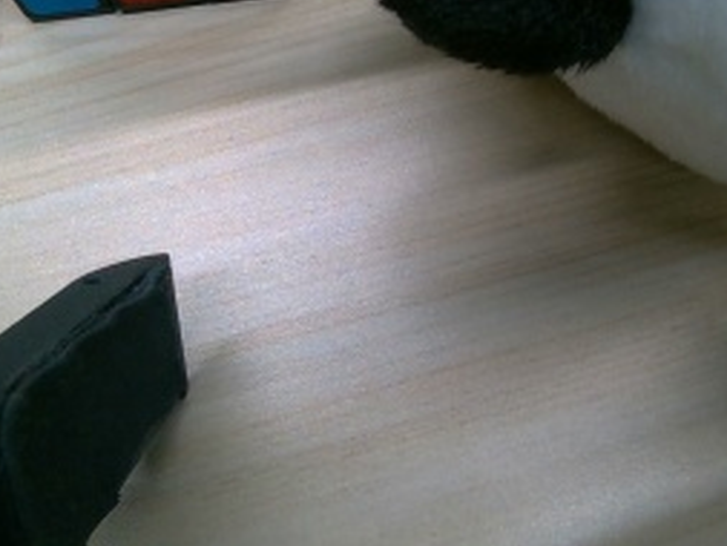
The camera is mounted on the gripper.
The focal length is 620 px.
Question: What's the spatial distance between pixel 702,99 and pixel 607,340? (in metres) Leave out the unit.
Answer: 0.045

Question: Distance from camera to pixel 702,99: does it exceed 0.027 metres?
Answer: Yes.

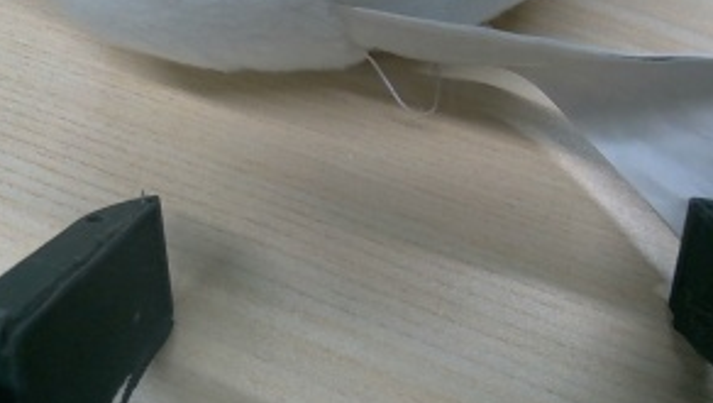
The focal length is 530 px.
Question: What's the spatial distance between pixel 208,116 and pixel 597,8? (in metres) Leave out the unit.
Answer: 0.098

Question: Distance from camera to pixel 208,116: does it exceed 0.2 metres?
Answer: No.

